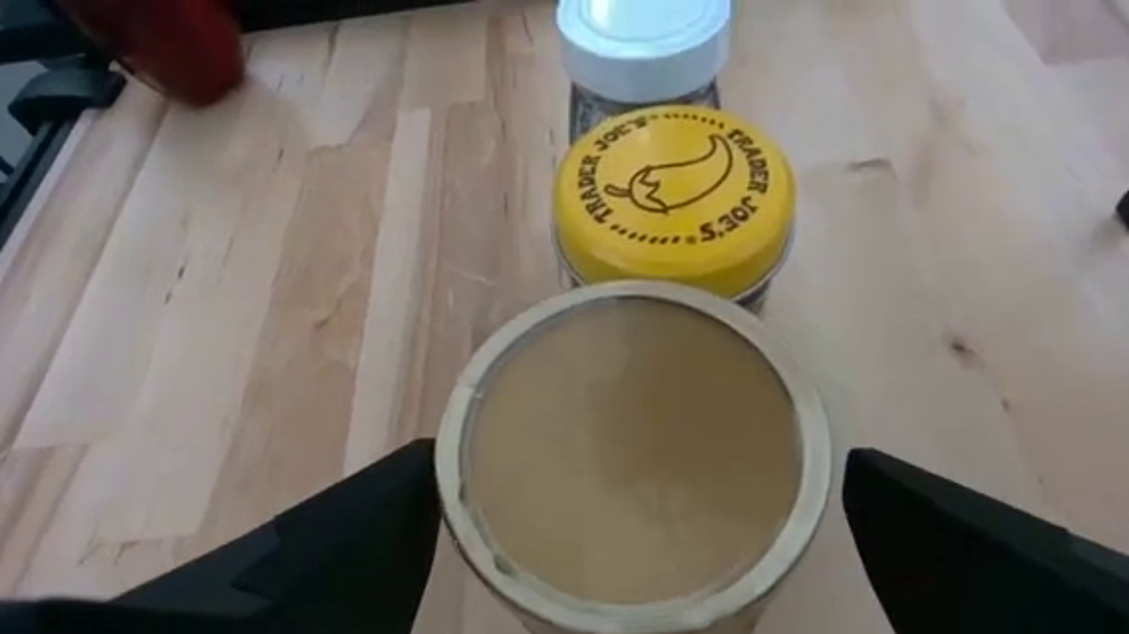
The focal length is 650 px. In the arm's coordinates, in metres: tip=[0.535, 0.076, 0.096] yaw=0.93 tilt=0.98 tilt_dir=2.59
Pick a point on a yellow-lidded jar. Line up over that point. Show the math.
Yellow-lidded jar: at (676, 197)
Spot straight below the gripper: (649, 471)
Offset right in the picture ≈ 0.009 m
Offset up in the picture ≈ 0.049 m
Picture right, in the arm's axes = (cos(yaw), sin(yaw)) = (cos(0.93), sin(0.93)) = (0.598, 0.802)
Picture up, in the arm's axes = (-sin(yaw), cos(yaw)) = (-0.802, 0.598)
Move = offset right · picture right + offset up · picture up = 0.009 · (0.598, 0.802) + 0.049 · (-0.802, 0.598) = (-0.034, 0.037) m
Target = tip + move = (0.535, 0.076) + (-0.034, 0.037) = (0.501, 0.113) m
Length of the move = √((-0.034)² + 0.037²) = 0.050 m
Lined up before moving (within 0.02 m)? 0.050 ≥ 0.02, so no
